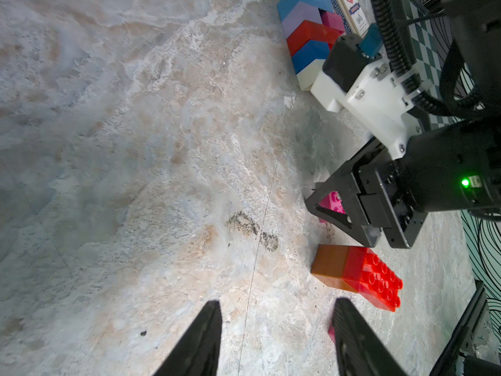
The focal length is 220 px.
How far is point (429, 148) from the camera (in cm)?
15.8
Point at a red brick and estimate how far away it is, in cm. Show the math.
Position in the image: (366, 278)
Edges: (347, 256), (400, 303)
Apparent span = sqrt((400 - 347)**2 + (303 - 256)**2) = 71 px
Physical span ~ 6.6 cm
Depth = focal length * physical span / apparent span = 220 * 6.6 / 71 = 20.5 cm
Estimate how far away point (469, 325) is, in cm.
49.7
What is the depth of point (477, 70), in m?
0.11
